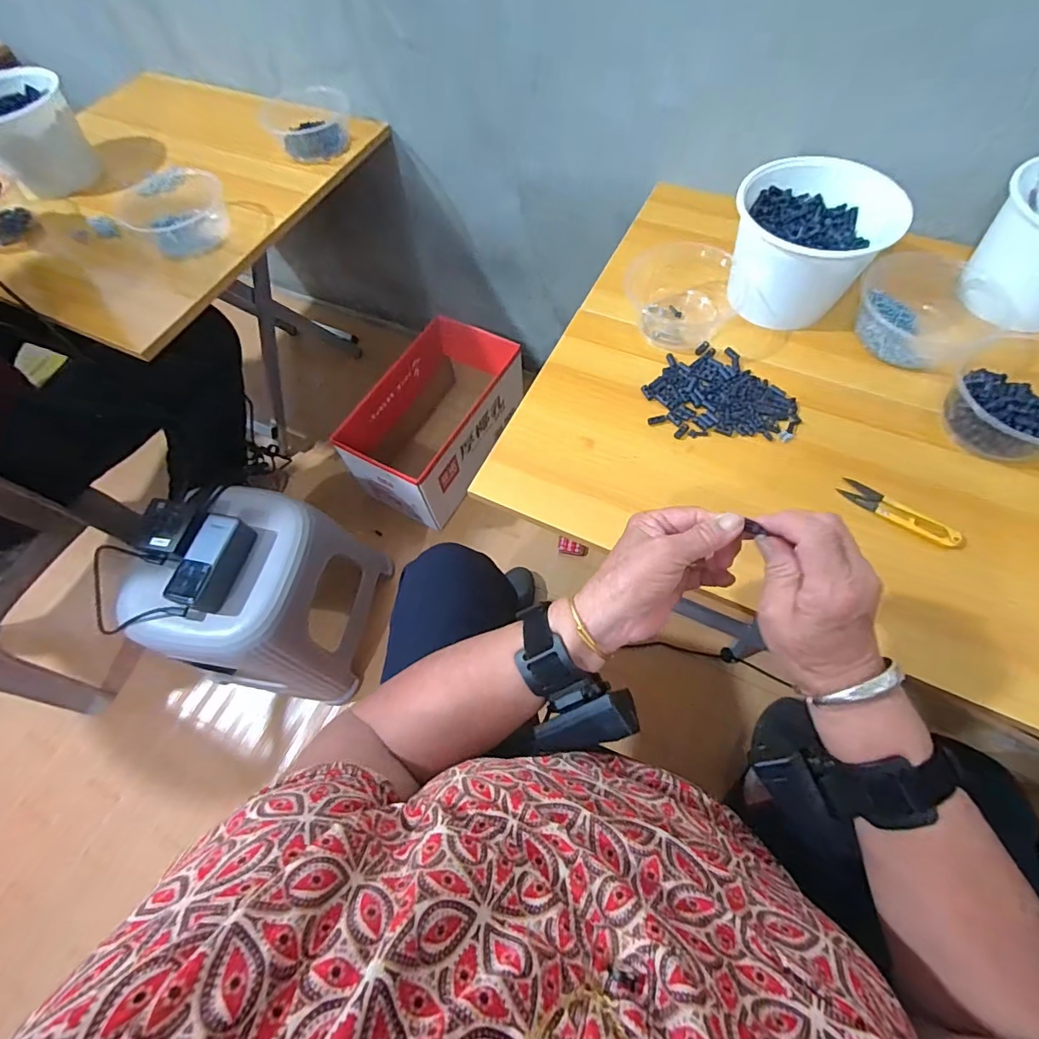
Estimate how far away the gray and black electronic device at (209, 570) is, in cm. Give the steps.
Endpoints: (237, 519), (187, 609)
True size ≈ 14.6 cm
Size in pixels = √((237 − 187)² + (609 − 519)²) = 103 px
Focal length ≈ 480 px
Distance from the camera = focal length × true size ÷ size in pixels = 480 × 14.6 ÷ 103 = 68.0 cm
